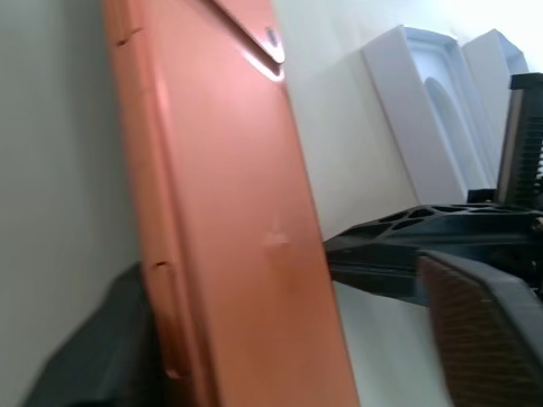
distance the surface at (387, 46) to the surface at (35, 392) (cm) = 25
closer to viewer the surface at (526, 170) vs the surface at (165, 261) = surface at (165, 261)
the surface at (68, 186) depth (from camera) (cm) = 9
